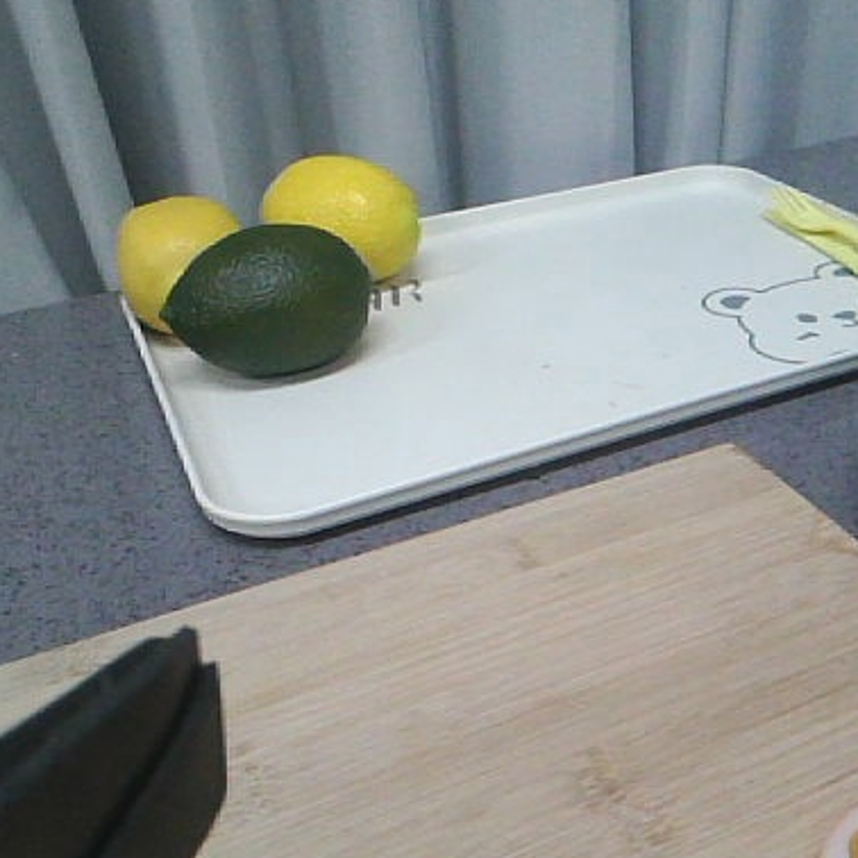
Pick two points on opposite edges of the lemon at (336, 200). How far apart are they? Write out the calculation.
Actual span ≈ 7.5 cm
Edge pixels: (283, 172), (417, 243)
Apparent span = sqrt((417 - 283)^2 + (243 - 172)^2) = 152 px
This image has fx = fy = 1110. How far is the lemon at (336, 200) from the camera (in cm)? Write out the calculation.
Depth = focal length * actual span / apparent span = 1110 * 7.5 / 152 = 54.8 cm
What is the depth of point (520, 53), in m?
0.67
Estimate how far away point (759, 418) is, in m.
0.46
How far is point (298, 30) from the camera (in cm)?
63.4
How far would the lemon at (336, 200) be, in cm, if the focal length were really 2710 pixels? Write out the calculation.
Depth = focal length * actual span / apparent span = 2710 * 7.5 / 152 = 133.7 cm
